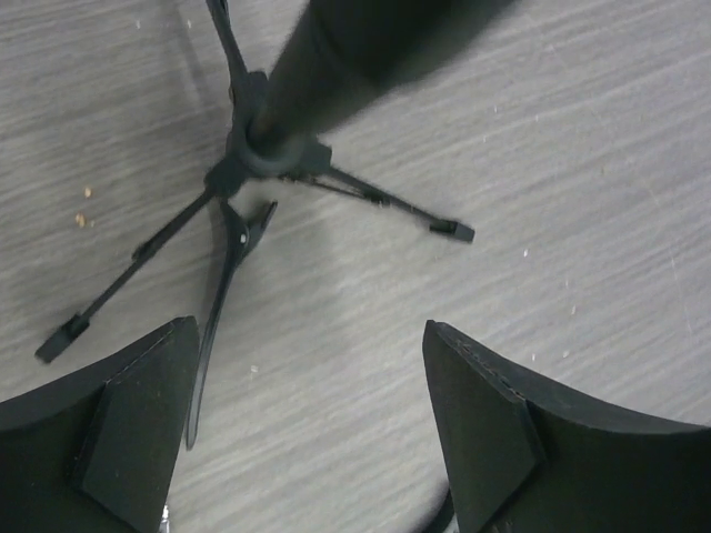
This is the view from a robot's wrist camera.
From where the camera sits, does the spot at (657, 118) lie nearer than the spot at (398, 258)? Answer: No.
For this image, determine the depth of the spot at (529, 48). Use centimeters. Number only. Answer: 25.5
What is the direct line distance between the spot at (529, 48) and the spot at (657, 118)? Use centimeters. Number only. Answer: 9.3
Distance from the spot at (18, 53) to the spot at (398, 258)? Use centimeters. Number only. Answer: 18.4
